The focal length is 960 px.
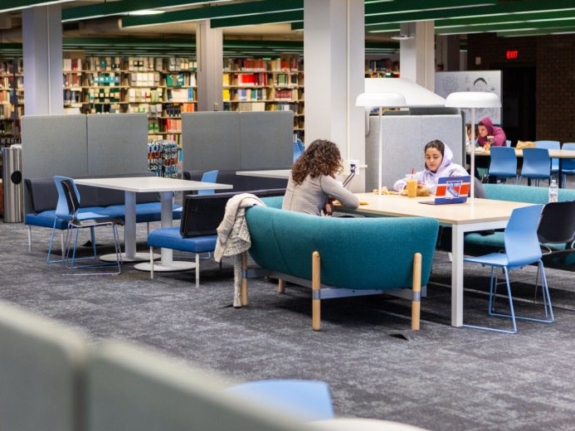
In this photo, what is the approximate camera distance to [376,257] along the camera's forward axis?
593 cm

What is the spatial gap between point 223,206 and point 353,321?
1.83 m

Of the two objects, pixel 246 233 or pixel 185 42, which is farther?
pixel 185 42

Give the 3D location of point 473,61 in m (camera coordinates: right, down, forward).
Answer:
(4.30, -3.56, 22.24)

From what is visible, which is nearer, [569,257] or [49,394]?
[49,394]

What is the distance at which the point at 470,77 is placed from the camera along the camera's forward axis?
56.9 ft

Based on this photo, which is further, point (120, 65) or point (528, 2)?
point (120, 65)

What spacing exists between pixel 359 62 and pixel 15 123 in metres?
13.5

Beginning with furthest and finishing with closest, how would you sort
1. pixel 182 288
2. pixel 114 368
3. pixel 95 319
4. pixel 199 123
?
pixel 199 123
pixel 182 288
pixel 95 319
pixel 114 368

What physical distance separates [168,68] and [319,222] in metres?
15.5

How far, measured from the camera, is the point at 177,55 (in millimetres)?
22887

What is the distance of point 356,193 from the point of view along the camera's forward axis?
847 centimetres

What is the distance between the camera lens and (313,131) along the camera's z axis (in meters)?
8.41

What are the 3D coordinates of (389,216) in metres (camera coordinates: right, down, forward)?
(0.72, 0.01, 6.77)

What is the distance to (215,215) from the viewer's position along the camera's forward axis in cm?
780

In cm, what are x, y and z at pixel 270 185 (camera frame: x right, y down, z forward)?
(-19, -34, 1090)

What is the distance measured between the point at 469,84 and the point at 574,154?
4348 millimetres

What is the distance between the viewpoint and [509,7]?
12863 millimetres

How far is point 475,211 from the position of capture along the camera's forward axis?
21.8ft

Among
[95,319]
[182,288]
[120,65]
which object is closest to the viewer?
[95,319]

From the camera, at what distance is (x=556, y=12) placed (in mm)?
14013

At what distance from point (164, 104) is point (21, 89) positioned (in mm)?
3032

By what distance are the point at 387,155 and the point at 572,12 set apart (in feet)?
22.3
